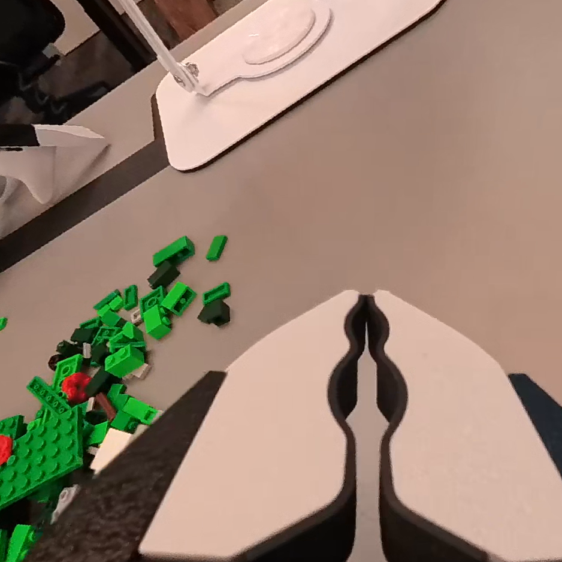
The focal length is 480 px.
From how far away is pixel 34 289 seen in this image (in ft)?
1.25

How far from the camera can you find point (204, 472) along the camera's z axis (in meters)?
0.07

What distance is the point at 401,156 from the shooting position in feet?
0.84

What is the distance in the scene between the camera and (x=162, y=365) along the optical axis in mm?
261

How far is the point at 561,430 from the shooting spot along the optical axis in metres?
0.07

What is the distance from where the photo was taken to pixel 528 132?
0.714 ft

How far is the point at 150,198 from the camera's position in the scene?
1.211ft

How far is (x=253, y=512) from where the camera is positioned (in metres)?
0.07

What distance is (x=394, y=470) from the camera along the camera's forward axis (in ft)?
0.23
